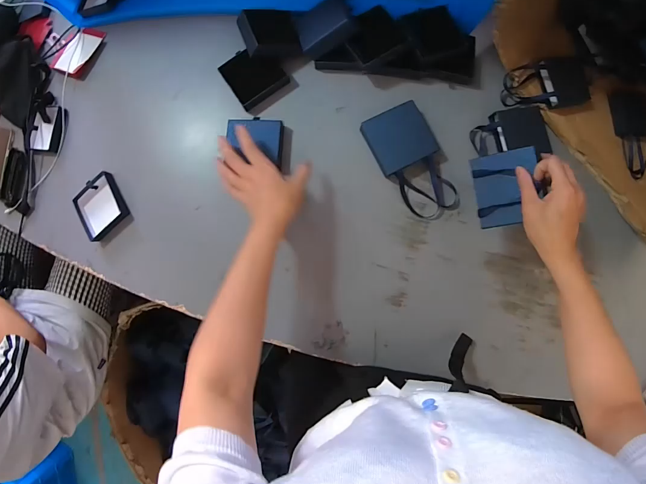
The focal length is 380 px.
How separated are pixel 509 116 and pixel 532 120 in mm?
50

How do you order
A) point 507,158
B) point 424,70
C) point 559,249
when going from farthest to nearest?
1. point 424,70
2. point 507,158
3. point 559,249

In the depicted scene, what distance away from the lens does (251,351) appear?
0.395m

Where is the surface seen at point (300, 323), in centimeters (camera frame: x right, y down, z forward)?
(-3.8, 12.7, 57.7)

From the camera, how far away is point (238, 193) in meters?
0.497

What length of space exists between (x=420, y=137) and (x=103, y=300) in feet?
2.536

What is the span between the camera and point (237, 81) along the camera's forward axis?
54.7cm

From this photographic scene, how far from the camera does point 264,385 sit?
0.878m

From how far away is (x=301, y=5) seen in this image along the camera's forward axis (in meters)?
0.520

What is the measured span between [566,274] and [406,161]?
289 millimetres

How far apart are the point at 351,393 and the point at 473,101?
1.632ft

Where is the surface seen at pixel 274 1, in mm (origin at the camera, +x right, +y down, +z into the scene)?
(-98, -398, 532)

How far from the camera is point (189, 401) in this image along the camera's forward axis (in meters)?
0.330

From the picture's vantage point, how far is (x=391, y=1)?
1.776 ft

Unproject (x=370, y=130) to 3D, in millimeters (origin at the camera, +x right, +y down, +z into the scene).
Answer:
(69, -169, 546)

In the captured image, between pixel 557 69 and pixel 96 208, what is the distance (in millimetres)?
851

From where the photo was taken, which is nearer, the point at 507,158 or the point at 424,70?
the point at 507,158

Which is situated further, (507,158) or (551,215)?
(507,158)

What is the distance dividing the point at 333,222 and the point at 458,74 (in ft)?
1.043

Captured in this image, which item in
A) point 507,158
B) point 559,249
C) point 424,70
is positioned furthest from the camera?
point 424,70

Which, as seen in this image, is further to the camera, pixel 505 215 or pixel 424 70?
pixel 424 70

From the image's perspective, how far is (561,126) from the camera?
562 millimetres

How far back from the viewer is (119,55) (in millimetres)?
561
